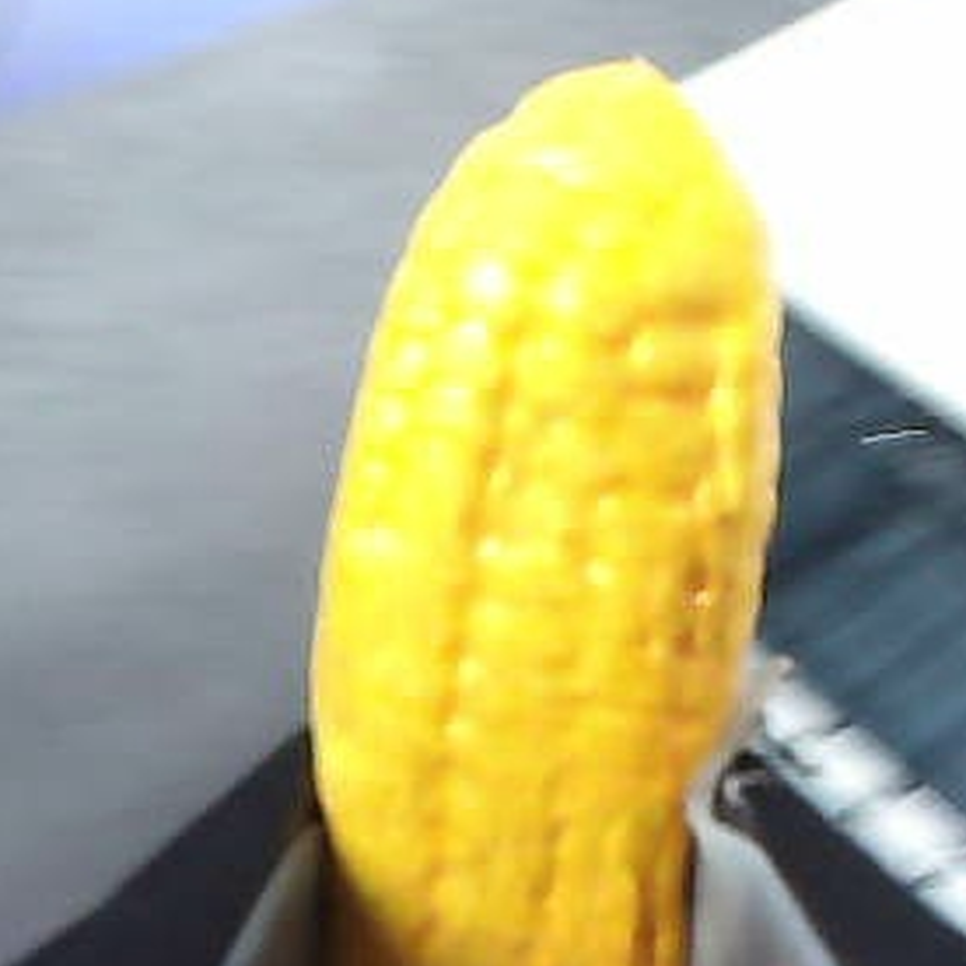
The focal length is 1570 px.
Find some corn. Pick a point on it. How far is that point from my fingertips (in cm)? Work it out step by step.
Where the fingertips would meet: pixel (512, 772), depth: about 13.4 cm
Corn: pixel (551, 509), depth: about 10.7 cm
Forward = object depth - fingertip depth = 10.7 - 13.4 = -2.7 cm
Right of the fingertips: about 0.3 cm
Down from the fingertips: about -2.3 cm
Total distance = sqrt(forward^2 + right^2 + down^2) = sqrt((-2.7)^2 + 0.3^2 + (-2.3)^2) = 3.6 cm
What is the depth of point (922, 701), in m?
0.384
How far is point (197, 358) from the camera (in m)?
0.613
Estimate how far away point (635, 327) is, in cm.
10.6
